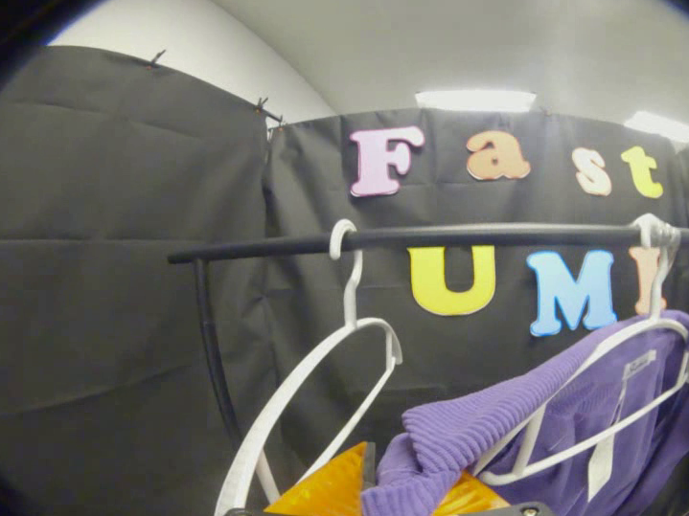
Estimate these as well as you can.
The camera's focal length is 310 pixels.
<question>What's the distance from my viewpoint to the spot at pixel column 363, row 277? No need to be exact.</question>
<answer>About 103 cm.</answer>
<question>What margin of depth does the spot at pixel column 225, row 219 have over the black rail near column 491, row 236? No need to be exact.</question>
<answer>About 77 cm.</answer>
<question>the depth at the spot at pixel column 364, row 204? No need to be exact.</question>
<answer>About 110 cm.</answer>
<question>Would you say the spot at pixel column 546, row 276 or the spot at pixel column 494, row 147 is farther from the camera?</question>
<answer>The spot at pixel column 494, row 147.</answer>
